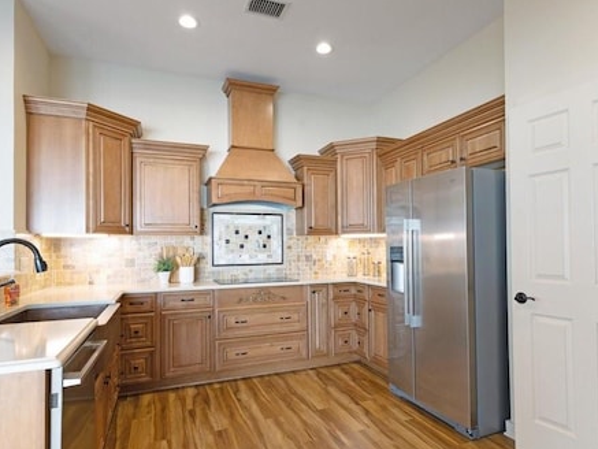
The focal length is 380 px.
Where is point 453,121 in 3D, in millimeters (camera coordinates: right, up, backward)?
(1215, 802, -2931)

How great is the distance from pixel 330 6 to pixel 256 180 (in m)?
1.73

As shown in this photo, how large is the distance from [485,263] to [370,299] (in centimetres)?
144

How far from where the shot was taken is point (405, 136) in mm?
4256

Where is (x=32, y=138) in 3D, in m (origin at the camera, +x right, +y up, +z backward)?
(-2.01, 0.64, -2.99)

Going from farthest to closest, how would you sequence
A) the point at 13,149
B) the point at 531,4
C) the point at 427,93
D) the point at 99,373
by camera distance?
the point at 427,93, the point at 13,149, the point at 531,4, the point at 99,373

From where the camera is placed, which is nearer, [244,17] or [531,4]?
[531,4]

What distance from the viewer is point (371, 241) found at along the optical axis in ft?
14.9

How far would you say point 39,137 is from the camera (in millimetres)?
3012

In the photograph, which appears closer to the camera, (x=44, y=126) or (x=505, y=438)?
(x=505, y=438)

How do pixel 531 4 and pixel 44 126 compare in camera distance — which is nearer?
pixel 531 4

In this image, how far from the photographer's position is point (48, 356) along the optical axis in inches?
48.8

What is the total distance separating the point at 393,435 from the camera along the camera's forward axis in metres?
2.39

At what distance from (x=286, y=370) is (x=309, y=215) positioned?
163 centimetres

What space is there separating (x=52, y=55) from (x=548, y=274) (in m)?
4.45

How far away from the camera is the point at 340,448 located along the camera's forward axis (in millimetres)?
2253

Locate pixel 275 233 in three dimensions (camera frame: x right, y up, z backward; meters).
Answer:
(-0.26, -0.11, -4.36)

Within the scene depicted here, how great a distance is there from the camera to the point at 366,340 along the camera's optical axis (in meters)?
3.73

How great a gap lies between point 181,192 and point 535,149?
296 centimetres

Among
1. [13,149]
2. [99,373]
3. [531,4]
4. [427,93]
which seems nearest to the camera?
[99,373]

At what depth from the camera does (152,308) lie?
329cm

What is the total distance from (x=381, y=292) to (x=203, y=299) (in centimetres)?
166

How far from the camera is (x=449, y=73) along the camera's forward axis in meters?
3.61
